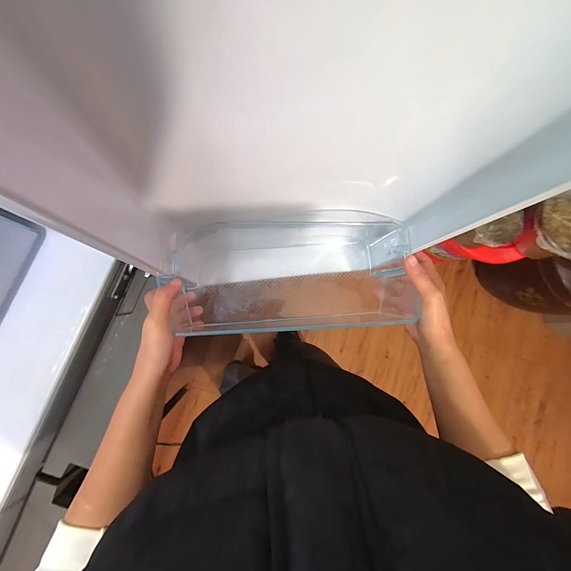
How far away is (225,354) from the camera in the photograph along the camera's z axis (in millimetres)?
1339

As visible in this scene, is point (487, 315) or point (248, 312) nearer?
point (248, 312)

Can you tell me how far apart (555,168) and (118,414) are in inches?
16.34

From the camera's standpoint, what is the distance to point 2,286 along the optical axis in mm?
405

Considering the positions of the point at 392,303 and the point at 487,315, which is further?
the point at 487,315

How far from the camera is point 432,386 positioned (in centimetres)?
35.4

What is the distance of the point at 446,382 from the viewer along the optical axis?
33.8 cm

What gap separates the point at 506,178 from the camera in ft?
0.691

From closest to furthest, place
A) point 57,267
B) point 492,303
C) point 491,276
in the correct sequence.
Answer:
point 57,267, point 491,276, point 492,303

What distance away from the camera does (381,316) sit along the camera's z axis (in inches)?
17.35

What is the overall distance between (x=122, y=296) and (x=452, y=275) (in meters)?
1.440

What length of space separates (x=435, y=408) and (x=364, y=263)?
227 mm

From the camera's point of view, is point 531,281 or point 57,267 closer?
point 57,267

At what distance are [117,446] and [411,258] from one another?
1.216ft

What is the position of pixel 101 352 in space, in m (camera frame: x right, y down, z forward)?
(-0.315, 0.114, 0.491)

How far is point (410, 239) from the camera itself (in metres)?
0.344

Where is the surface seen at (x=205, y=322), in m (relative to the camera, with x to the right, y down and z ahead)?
(-0.114, 0.054, 0.411)

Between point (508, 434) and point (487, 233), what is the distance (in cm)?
125.6

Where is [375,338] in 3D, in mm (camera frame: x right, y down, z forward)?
(433, 252, 1378)

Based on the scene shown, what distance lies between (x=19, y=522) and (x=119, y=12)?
68.3 centimetres

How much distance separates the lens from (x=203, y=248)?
1.396ft

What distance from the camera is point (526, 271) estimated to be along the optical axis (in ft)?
3.783

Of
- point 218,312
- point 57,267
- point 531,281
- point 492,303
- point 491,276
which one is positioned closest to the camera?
point 218,312
